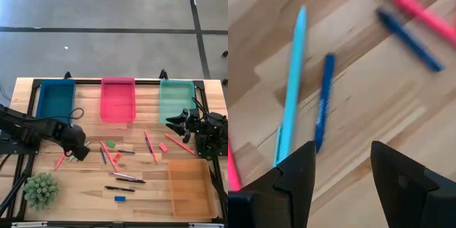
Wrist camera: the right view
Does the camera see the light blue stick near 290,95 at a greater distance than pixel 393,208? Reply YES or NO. YES
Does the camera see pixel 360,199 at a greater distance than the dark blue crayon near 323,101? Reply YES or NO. YES
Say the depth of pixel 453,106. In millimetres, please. Approximately 229 mm
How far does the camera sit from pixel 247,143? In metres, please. Approximately 0.164 m
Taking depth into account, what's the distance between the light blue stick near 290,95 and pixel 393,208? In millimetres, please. Approximately 118 mm
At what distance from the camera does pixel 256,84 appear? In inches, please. Approximately 6.2 in
